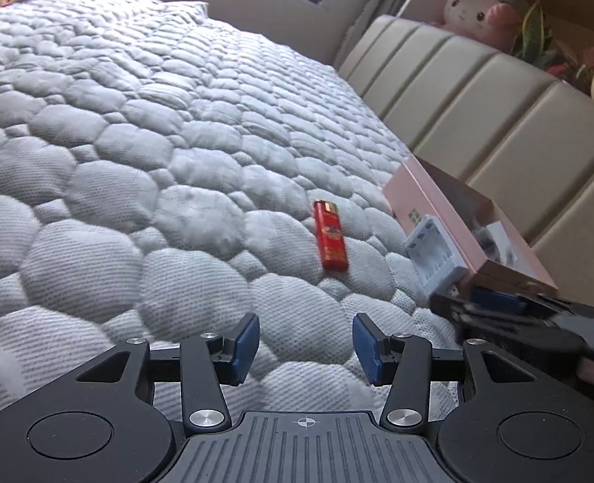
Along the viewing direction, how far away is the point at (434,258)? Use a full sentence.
The picture puts the point at (434,258) at a depth of 0.314 m.
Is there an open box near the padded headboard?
Yes, an open box sits beside the headboard.
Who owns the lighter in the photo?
The photo can't tell us who owns the lighter.
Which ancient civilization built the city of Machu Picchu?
The Inca
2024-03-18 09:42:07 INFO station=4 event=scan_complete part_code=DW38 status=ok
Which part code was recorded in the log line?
DW38
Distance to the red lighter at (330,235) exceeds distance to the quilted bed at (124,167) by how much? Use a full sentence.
The front-to-back separation from the quilted bed at (124,167) back to the red lighter at (330,235) is 0.054 m.
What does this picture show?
A two-fingered gripper points at a red lighter lying on a pale grey quilted mattress, with a pinkish open box and a padded headboard on the right.
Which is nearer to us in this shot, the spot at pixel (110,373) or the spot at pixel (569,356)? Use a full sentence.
Between the spot at pixel (110,373) and the spot at pixel (569,356), the lens is nearest to the spot at pixel (110,373).
